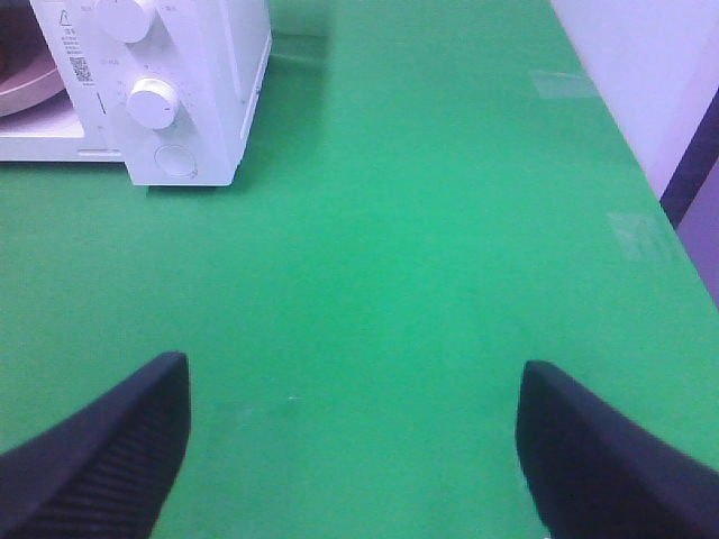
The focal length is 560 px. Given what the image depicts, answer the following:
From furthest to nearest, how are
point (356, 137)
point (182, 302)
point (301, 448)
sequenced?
point (356, 137), point (182, 302), point (301, 448)

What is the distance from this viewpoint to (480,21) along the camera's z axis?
758mm

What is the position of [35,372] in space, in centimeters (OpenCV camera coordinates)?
(-22.9, 8.8, 40.1)

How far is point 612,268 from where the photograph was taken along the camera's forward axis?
470 mm

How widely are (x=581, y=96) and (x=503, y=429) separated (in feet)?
1.399

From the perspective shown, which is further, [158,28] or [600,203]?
[600,203]

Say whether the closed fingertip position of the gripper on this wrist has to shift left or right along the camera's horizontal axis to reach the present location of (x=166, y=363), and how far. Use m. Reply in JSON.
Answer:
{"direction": "left", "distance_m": 0.036}

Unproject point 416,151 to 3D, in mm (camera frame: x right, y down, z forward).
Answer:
(57, -99, 572)

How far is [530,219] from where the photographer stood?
1.667 ft

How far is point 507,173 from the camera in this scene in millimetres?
550

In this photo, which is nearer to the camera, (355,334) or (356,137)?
(355,334)

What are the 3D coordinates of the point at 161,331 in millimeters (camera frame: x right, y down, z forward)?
(-149, 63, 424)

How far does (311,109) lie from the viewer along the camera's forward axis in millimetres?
622

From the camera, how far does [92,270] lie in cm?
46.4

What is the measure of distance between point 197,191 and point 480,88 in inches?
13.45

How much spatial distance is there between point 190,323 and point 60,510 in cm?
37.6

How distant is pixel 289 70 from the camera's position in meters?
0.678

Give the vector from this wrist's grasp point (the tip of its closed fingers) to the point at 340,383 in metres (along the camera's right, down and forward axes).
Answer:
(-0.013, 0.064, 0.275)

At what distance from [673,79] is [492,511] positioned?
17.04 inches

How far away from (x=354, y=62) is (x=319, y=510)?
52.1 cm

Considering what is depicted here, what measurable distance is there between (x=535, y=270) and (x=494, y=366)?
0.104 metres

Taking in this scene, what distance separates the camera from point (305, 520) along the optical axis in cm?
33.5

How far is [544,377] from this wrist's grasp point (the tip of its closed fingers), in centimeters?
3.8

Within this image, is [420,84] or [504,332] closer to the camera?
[504,332]

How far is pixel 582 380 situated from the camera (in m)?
0.399

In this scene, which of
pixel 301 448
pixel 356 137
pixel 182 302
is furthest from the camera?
pixel 356 137

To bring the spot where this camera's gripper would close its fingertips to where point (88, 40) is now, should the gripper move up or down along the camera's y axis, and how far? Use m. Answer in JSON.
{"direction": "up", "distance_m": 0.183}
